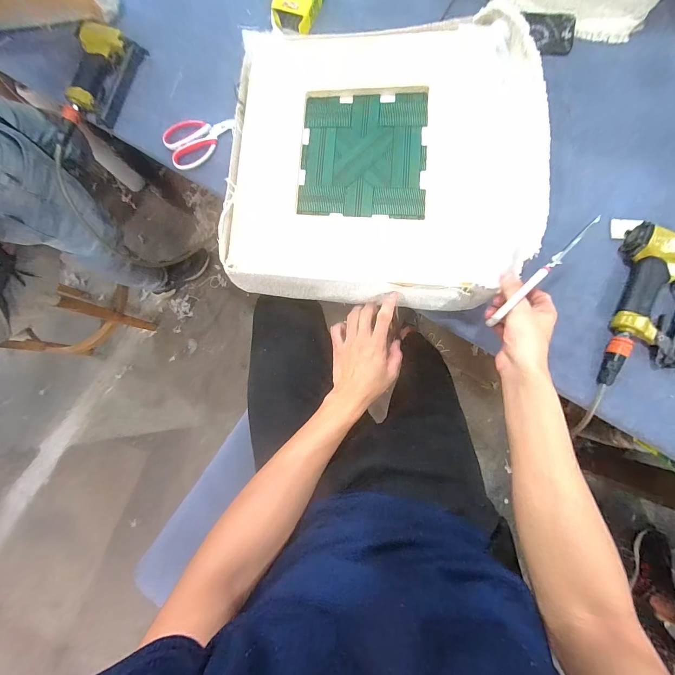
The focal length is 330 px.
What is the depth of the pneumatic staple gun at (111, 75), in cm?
65.8
